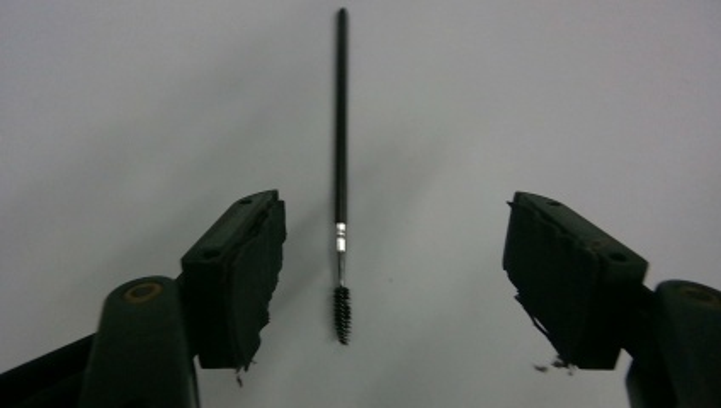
Input: What is the depth value of the brush located at column 340, row 153? A rough figure will do.
Output: ~0.19 m.
Input: What distance separates the point at column 614, row 39 from the camera? A rough figure will do.
Output: ~0.22 m.
Input: Is the point at column 647, row 335 nearer to the camera than the point at column 46, row 84, or the other way round?
Output: The point at column 647, row 335.
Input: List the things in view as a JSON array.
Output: ["black spiral-bristle brush", "left gripper finger", "right gripper finger", "small dark scraps", "light grey surface"]
Input: Give the depth of the point at column 495, row 101 relative to the camera. A rough figure will do.
Output: ~0.21 m.
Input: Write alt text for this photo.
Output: A slim black brush with a spiral bristle tip lies on a plain pale surface between two dark gripper fingers.
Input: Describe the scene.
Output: A thin black-handled brush with a silver band and a small spiral bristle head lies on a plain light grey surface, with its bristles pointing toward the bottom of the photo. Two dark gripper fingers with worn, ragged pads reach in from the lower left and right, one on each side of it. A few small dark scraps are near the right finger.
